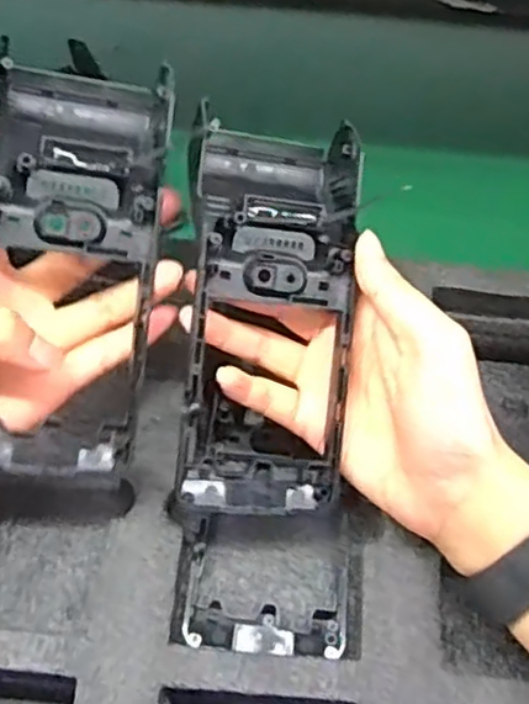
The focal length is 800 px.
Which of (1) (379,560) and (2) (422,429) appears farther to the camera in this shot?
(1) (379,560)

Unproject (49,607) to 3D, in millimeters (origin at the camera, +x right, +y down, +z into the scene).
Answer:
(-97, 115, 371)

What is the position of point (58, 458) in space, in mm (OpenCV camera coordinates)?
(-86, 44, 337)

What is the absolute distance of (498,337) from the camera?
1.512ft

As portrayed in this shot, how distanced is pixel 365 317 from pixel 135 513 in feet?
0.450

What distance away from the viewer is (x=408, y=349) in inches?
13.11

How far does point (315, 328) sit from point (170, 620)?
5.60 inches

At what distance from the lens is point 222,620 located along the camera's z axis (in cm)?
36.7

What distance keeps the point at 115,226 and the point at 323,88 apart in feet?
1.438

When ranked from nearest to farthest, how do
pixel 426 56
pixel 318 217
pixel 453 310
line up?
pixel 318 217 → pixel 453 310 → pixel 426 56

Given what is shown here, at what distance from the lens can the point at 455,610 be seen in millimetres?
383

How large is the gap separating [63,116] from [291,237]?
0.121 meters

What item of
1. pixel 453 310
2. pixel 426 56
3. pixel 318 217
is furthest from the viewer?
pixel 426 56

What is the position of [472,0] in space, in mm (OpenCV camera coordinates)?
(184, -309, 689)

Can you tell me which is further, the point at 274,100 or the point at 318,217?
the point at 274,100

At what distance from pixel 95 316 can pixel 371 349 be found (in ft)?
0.406

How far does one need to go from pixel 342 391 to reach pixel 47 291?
13.9cm

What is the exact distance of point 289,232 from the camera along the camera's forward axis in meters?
0.362

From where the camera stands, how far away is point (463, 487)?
0.327 m

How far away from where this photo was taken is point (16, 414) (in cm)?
33.7

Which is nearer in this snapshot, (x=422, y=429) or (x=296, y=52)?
(x=422, y=429)

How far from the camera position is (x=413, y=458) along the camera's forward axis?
0.334 m

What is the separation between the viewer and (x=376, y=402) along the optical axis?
1.177 ft
